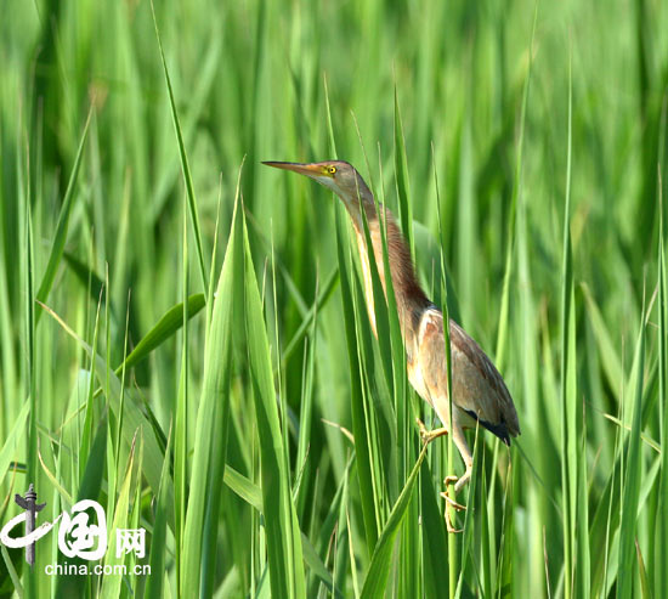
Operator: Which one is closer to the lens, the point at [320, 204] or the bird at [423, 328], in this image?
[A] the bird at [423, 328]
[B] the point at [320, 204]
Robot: A
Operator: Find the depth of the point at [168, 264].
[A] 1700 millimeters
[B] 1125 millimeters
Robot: A
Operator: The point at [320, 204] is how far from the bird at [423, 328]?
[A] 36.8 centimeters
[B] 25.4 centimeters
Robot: A
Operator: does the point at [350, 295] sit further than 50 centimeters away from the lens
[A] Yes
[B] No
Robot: A
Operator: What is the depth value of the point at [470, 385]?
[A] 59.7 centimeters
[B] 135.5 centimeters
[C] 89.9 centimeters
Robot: B
